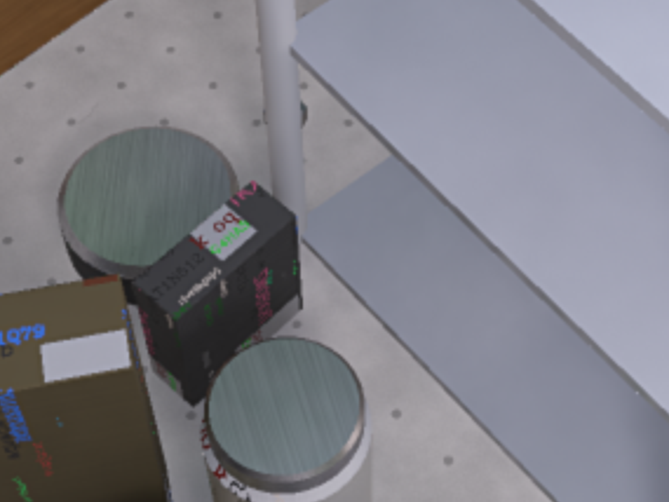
Between the jar at x=289, y=460 and the spot at x=123, y=226, the one that lies farther from the camera is the spot at x=123, y=226.
The camera is separated from the box at x=219, y=289 by 721mm.
The scene depth at the spot at x=99, y=432 is 634mm.
Of the pair the spot at x=296, y=446 and the spot at x=578, y=428, the one farther out is the spot at x=578, y=428.
The actual distance between the box at x=219, y=289 and the jar at x=289, y=460 is close to 112mm.
Measured from the camera, the spot at x=139, y=498 is 691mm away.
